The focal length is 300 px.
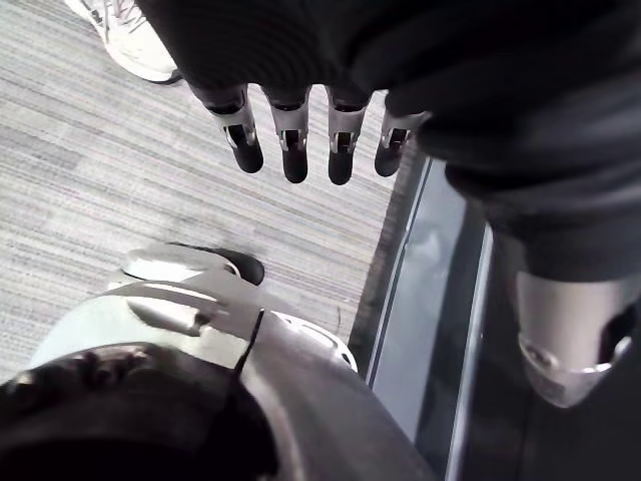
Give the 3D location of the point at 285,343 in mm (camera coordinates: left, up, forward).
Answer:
(20, -42, 138)

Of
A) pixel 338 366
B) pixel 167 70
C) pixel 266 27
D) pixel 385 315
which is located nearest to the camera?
pixel 266 27

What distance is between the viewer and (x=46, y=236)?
0.496 metres

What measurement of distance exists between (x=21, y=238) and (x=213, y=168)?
321 millimetres

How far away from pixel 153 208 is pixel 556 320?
606 mm

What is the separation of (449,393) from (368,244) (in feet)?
1.039

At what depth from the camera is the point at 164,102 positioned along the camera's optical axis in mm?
571

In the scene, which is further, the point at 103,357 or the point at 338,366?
the point at 338,366

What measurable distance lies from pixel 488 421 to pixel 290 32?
25.56 inches

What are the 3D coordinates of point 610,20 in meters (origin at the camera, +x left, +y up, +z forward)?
(-0.038, 0.031, 0.041)

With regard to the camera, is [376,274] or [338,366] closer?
[338,366]

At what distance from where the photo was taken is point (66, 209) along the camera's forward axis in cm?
50.8

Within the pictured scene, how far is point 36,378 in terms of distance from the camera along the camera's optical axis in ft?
0.298

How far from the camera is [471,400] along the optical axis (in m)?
0.530

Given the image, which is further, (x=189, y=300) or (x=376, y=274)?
(x=376, y=274)

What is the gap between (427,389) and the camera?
510 millimetres

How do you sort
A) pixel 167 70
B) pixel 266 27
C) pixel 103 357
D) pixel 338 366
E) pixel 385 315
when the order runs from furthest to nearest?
pixel 167 70 > pixel 385 315 > pixel 338 366 > pixel 103 357 > pixel 266 27

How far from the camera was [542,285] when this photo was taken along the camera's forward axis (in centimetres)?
7.2

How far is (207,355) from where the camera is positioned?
11.9 cm

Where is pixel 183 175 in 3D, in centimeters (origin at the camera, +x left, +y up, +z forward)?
(27.2, 13.6, 56.7)

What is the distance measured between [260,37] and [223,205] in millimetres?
552

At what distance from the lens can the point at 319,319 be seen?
61.3 centimetres

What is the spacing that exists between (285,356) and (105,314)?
0.085 metres
